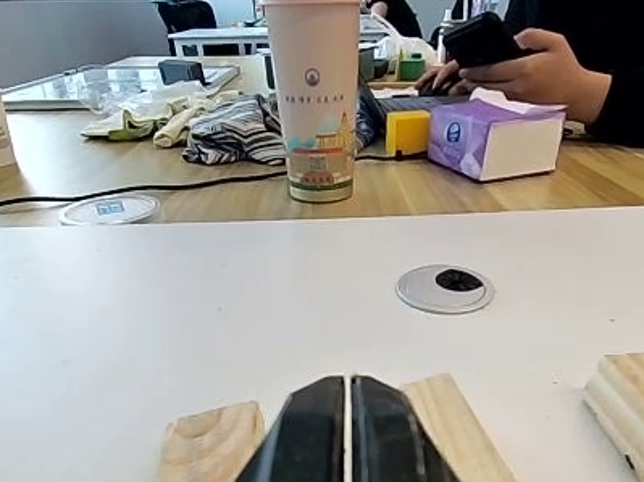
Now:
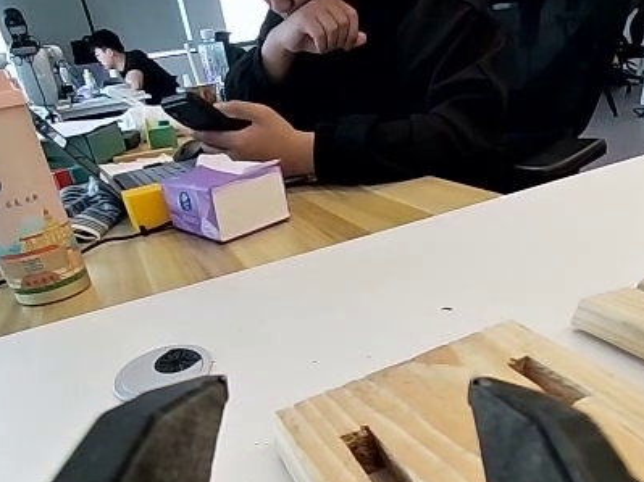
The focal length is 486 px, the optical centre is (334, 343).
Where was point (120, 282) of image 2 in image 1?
[378, 199]
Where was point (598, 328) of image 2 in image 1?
out of view
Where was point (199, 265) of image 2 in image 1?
[456, 198]
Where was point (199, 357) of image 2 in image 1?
[480, 283]
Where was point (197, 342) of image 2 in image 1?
[476, 269]
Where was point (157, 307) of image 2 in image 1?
[429, 227]
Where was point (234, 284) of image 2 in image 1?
[504, 222]
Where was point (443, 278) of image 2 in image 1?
out of view
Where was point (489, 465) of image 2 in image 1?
on the gripper
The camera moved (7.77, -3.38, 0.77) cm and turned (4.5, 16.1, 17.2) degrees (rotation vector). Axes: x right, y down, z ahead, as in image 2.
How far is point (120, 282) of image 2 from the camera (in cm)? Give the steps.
Same point in image 1: (378, 199)
Lens distortion: small
Without the rotation = (378, 199) rotated by (-4.5, -16.1, -17.2) degrees = (203, 250)
Shift in x = 203 - 120 = 83 px
Pixels from centre = 203 - 334 = -131 px
Depth = (focal length * move right - pixels from centre * move ahead) / shift = (486 * 7.77 - (-131) * 0.77) / 83 = (3776.22 - (-100.87)) / 83 = 3877.09 / 83 = 46.7 cm
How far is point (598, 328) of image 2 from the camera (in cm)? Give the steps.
Same point in image 1: out of view, so can't triangulate
Estimated depth ~ 27.6 cm
